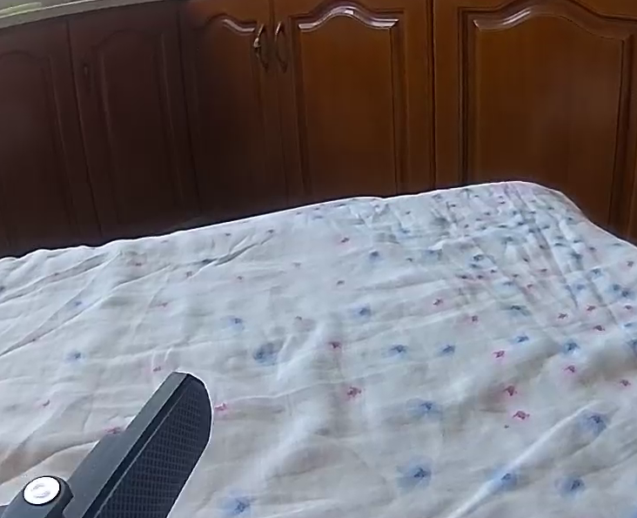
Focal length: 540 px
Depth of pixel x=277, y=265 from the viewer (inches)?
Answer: About 17.1 inches.
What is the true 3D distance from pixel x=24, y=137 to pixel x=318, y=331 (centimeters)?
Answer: Around 128.0 centimeters.
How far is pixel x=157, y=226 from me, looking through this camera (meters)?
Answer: Estimated at 1.616 meters.
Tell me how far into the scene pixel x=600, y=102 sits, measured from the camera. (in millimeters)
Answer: Its depth is about 747 millimeters.
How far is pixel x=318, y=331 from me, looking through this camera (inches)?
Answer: Approximately 13.5 inches.
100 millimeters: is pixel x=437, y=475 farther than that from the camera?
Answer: yes
